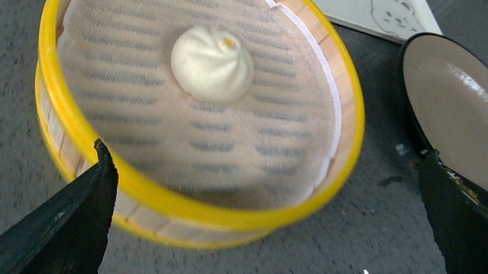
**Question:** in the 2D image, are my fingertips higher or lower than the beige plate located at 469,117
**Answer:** lower

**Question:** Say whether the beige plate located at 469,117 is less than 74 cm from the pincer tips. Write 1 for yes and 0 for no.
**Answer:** 1

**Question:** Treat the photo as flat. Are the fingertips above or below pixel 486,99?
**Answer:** below

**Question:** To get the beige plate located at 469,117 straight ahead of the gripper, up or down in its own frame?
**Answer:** down

